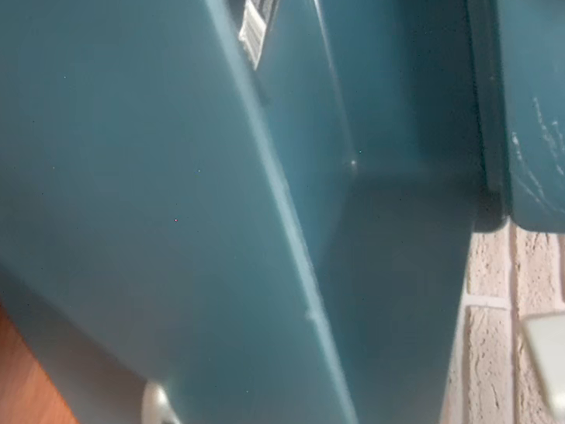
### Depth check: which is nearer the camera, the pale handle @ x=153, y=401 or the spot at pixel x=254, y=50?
the pale handle @ x=153, y=401

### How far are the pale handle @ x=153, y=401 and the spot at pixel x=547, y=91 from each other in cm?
17.5 centimeters

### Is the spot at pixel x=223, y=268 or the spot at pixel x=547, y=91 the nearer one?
the spot at pixel x=223, y=268

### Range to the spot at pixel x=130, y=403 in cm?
9.9 centimeters

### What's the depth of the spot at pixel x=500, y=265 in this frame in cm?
69.8 centimeters

